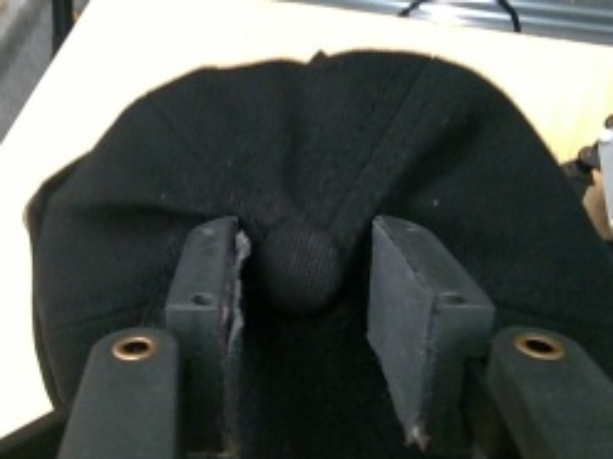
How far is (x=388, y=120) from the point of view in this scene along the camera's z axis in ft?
0.404

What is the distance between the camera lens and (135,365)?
66mm

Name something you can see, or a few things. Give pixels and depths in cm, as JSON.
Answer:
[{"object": "top button", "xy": [301, 266], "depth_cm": 10.2}]

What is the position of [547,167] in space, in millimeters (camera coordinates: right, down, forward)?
(57, -15, 135)

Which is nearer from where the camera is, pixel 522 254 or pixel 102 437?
pixel 102 437

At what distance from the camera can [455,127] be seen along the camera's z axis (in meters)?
0.127

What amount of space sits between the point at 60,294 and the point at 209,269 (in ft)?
0.160

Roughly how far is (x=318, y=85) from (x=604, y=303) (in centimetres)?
7.8

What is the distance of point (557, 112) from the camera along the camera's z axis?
40.9 cm

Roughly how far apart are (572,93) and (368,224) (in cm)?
36.6

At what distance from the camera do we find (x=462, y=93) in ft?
0.429

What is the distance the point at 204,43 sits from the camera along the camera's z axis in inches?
19.30

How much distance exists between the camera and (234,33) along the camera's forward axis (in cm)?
48.9

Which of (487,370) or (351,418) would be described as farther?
(351,418)

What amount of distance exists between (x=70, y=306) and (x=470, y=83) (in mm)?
106

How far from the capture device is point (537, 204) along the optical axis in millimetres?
127

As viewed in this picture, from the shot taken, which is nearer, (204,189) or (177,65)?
(204,189)

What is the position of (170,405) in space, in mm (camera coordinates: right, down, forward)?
(-16, 20, 60)
